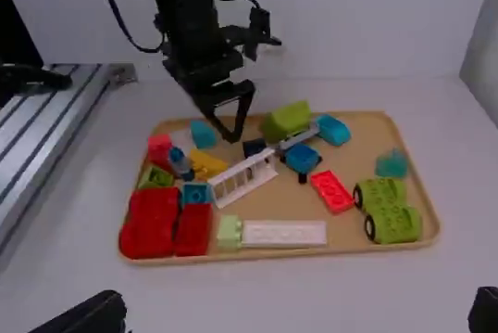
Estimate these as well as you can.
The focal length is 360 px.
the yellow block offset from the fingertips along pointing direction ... 14 inches
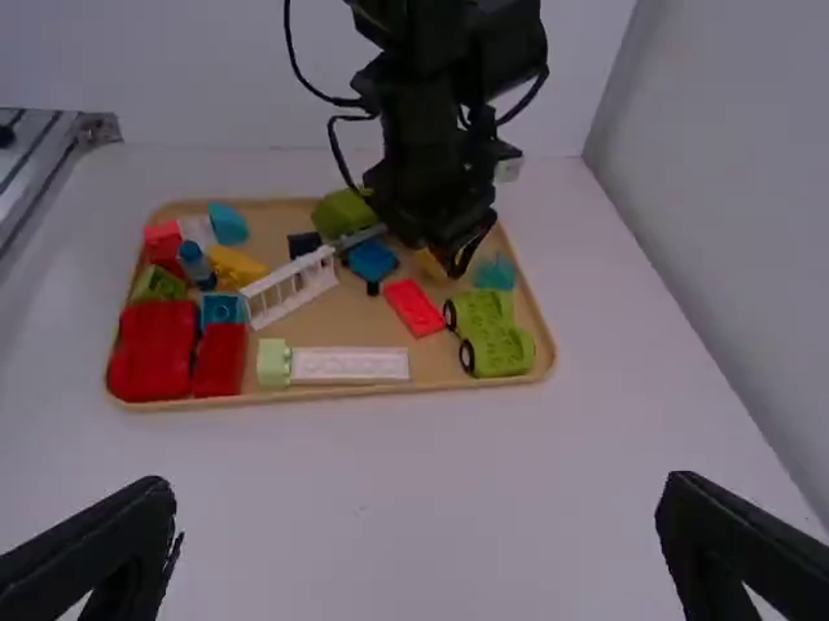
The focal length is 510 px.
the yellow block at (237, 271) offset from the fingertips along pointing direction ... 14 inches
